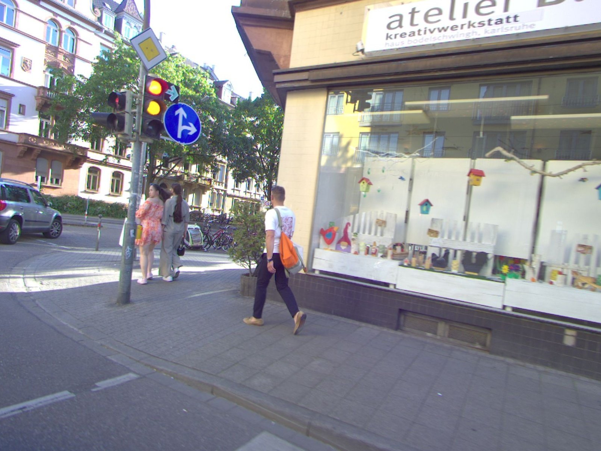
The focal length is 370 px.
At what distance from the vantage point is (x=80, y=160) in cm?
3625

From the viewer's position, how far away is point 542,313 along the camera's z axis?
4022mm

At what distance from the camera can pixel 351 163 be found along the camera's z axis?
250 inches

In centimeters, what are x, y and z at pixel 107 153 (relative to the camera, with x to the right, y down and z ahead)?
(-1939, -696, 3892)

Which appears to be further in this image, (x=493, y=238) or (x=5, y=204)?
(x=5, y=204)

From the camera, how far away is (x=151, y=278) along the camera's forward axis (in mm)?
6796

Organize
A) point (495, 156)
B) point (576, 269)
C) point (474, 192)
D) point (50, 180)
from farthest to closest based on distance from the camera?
point (50, 180) → point (474, 192) → point (495, 156) → point (576, 269)

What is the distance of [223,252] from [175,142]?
9.17 metres

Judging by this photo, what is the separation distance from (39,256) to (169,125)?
599cm

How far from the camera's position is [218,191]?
172 feet

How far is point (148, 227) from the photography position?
21.6 ft

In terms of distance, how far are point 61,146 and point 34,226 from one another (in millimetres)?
27122

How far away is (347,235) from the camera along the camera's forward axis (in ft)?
18.4

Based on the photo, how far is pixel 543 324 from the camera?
13.0 ft

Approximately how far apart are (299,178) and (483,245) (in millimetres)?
2809

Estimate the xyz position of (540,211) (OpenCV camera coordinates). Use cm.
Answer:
(326, -19, 485)

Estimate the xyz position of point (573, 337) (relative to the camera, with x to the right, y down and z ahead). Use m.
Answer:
(2.94, 1.16, 3.80)

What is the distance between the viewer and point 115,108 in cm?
524

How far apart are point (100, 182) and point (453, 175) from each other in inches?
1584

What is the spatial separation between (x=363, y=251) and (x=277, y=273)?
1684mm

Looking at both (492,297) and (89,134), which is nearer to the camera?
(492,297)

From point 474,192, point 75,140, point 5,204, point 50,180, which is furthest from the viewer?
point 50,180
